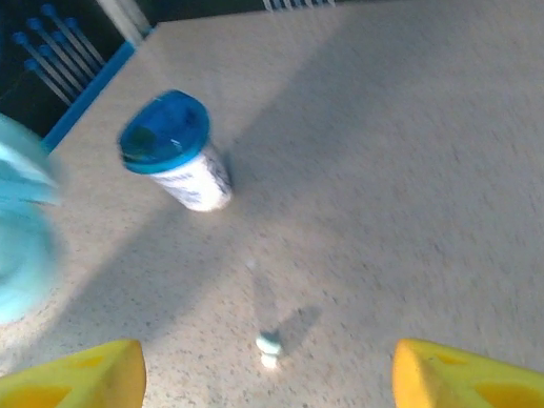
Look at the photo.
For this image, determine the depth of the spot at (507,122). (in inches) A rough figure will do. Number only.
15
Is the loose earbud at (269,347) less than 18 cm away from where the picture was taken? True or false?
False.
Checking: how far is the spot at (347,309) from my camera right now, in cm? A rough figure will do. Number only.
33
